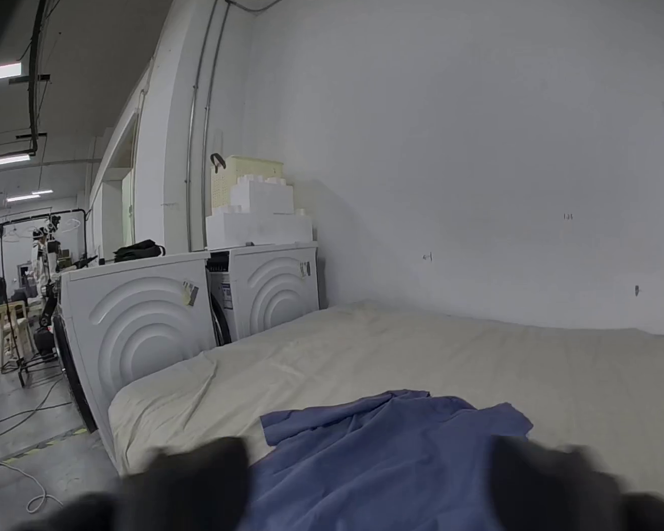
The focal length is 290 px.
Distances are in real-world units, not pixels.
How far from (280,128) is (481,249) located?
5.009ft

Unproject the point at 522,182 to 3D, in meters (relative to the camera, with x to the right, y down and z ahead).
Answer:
(0.781, -0.379, 1.002)

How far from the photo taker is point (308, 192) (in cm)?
174.4

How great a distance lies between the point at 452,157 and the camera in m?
1.19

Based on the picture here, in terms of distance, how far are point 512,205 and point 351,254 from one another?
2.830 ft

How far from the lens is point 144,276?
0.83 meters

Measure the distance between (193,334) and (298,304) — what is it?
0.59m

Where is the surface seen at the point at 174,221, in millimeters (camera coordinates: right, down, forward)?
(-1049, -319, 1738)

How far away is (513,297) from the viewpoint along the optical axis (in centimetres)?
105.3

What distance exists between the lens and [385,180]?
1.41 m

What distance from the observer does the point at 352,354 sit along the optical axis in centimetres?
79.0

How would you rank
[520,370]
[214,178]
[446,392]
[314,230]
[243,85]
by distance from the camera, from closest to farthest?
[446,392] < [520,370] < [214,178] < [314,230] < [243,85]

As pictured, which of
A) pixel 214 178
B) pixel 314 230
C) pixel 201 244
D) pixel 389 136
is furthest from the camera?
pixel 201 244

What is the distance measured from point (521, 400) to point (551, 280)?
760 millimetres

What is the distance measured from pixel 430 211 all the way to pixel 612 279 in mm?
876

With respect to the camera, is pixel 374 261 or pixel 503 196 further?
pixel 374 261

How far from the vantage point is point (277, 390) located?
605 millimetres

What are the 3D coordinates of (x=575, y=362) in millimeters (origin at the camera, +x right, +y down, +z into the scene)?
(661, 245, 552)

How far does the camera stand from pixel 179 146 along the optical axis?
5.662 ft

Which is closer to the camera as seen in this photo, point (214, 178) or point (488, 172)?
point (488, 172)

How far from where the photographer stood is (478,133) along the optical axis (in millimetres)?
1099

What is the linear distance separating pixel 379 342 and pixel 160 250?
1.01m
